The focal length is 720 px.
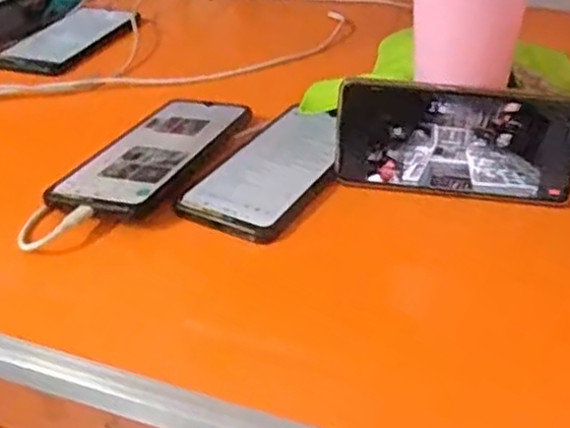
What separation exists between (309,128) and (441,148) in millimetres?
137

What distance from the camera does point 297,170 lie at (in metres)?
0.562

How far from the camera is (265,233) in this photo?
0.484m

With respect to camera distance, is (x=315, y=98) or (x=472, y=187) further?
(x=315, y=98)

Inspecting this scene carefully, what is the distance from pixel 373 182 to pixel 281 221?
81 mm

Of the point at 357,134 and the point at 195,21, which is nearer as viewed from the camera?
the point at 357,134

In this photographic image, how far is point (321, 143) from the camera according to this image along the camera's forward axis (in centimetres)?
59.0

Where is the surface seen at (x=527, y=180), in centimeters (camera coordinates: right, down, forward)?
(17.1, -2.4, 49.4)

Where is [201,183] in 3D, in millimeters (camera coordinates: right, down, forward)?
(-58, -22, 522)

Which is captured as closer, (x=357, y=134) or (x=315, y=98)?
(x=357, y=134)

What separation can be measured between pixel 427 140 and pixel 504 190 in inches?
2.60

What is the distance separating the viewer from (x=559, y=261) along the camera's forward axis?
1.594ft

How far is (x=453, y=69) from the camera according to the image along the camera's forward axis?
490mm

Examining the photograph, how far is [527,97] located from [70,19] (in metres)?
0.534

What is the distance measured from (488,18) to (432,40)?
0.142 ft

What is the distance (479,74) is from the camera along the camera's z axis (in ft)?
1.577

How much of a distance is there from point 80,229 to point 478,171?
0.271 meters

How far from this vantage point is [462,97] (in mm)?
485

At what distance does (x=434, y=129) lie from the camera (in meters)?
0.497

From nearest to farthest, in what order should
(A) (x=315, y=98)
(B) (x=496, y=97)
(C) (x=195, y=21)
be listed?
(B) (x=496, y=97) → (A) (x=315, y=98) → (C) (x=195, y=21)

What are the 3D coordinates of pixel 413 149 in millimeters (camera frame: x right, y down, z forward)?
(91, -46, 506)

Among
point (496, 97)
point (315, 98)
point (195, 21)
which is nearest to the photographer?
point (496, 97)

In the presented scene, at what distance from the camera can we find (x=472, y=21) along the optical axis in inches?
18.60
